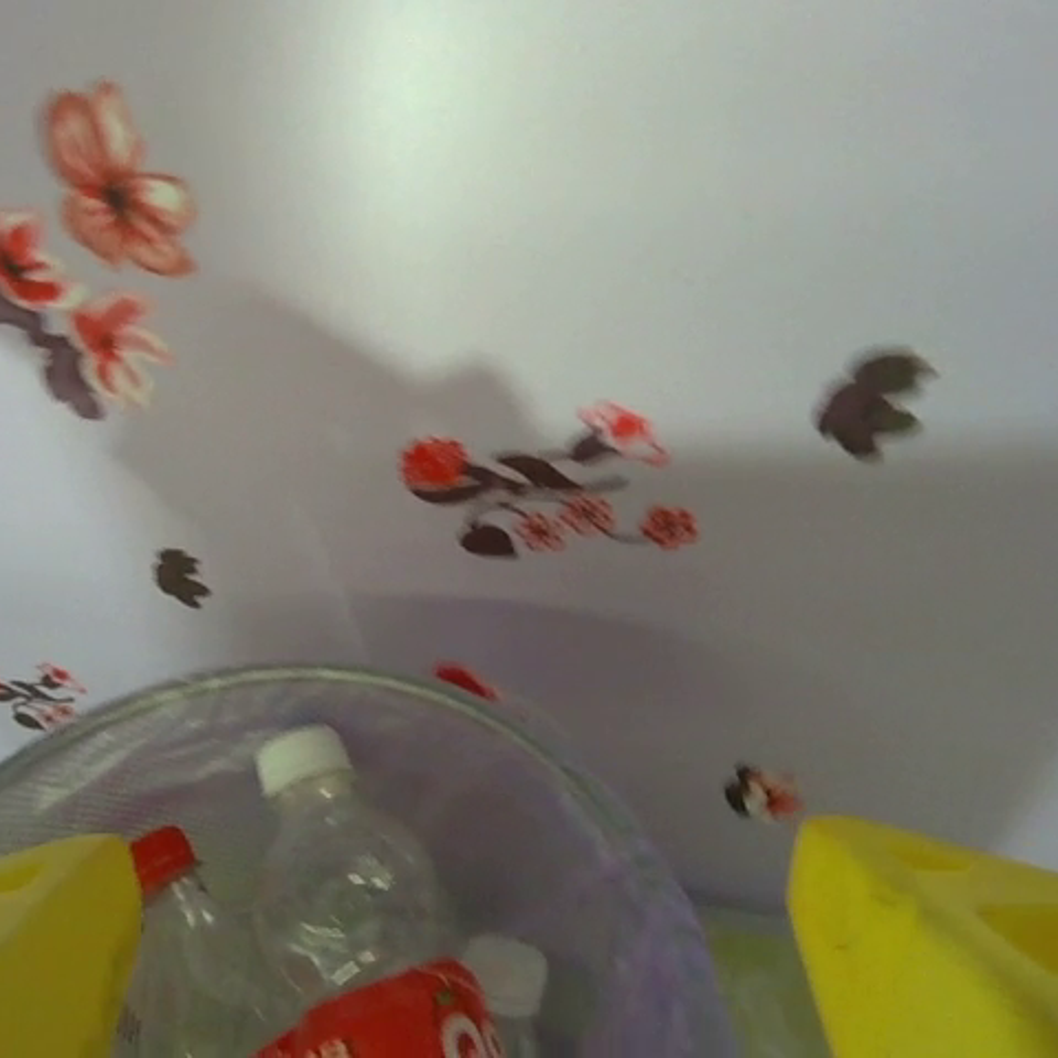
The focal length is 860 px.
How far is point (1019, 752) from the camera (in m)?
0.367
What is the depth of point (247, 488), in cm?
39.4
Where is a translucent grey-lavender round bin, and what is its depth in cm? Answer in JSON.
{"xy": [545, 865], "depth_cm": 27.4}
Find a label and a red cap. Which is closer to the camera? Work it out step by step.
Label: at (424, 1012), depth ≈ 24.4 cm
Red cap: at (164, 854), depth ≈ 30.0 cm
Comparison: 24.4 < 30.0
Answer: label
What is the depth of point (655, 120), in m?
0.250
